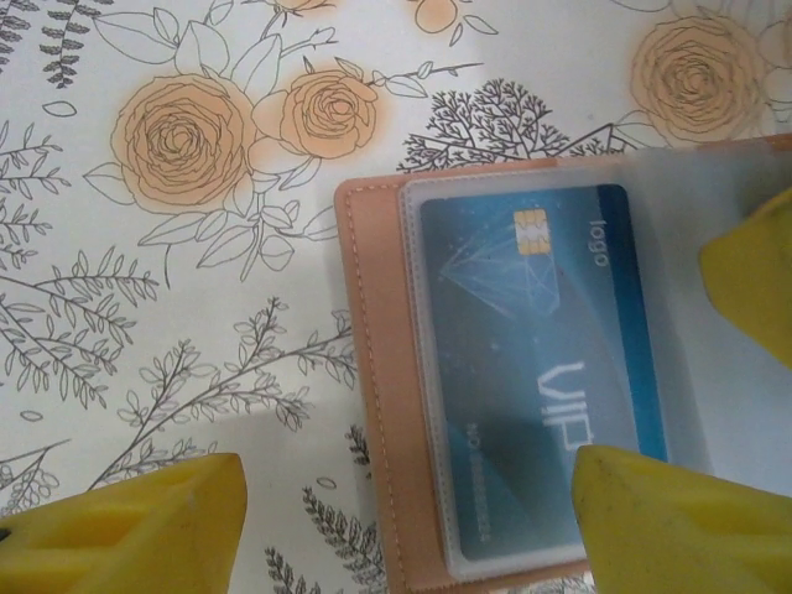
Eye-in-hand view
Which edge of the image, right or left, should be trimmed inward to remove the thin blue credit card at column 546, row 365 while keeping the tan wallet?
right
Starting a slow upward pan at the bottom of the picture, which would a viewer see before the other: the tan wallet or the thin blue credit card at column 546, row 365?
the thin blue credit card
If the tan wallet and the thin blue credit card at column 546, row 365 are sorted by x with reverse=False, which ends up last, the tan wallet or the thin blue credit card at column 546, row 365?
the thin blue credit card
Suppose the flowered table cloth at column 180, row 136 gets bumped rightward in the photo. Does that move it toward the centre?
yes
If I flick the flowered table cloth at column 180, row 136 sideways toward whichever left-or-right border of the image is closest, does it go left or right?
left
